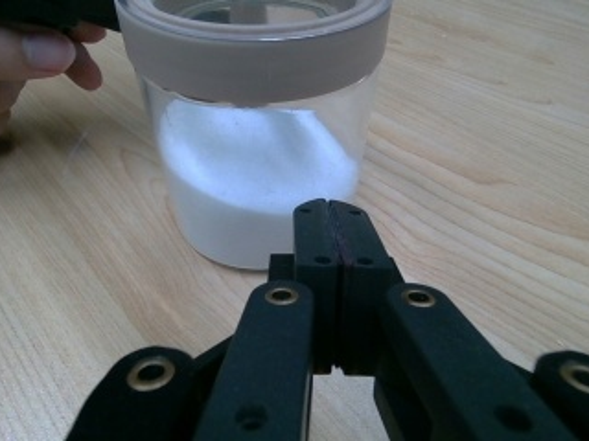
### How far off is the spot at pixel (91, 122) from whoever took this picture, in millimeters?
226

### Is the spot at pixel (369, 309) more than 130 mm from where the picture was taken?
no

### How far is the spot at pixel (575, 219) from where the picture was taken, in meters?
0.183

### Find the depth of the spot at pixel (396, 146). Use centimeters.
21.7

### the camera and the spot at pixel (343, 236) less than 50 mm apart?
no

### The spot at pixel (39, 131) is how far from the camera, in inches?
8.6

